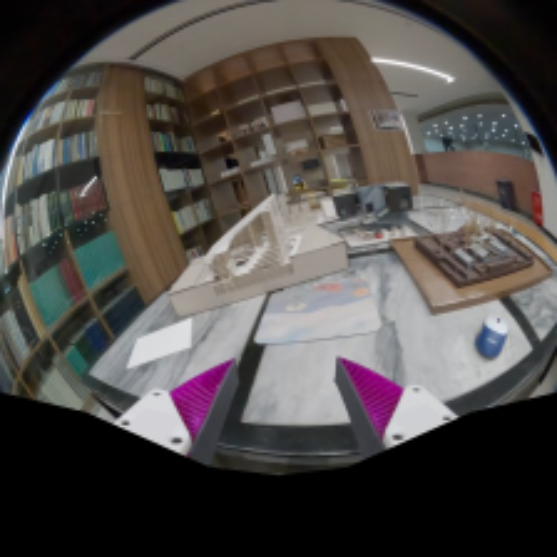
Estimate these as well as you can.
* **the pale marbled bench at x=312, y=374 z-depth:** 12.7 inches
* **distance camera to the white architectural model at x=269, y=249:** 23.0 inches
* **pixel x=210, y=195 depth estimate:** 109.6 inches
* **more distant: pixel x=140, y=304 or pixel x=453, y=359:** Pixel x=140, y=304
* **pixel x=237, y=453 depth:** 8.8 inches
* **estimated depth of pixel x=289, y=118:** 92.2 inches
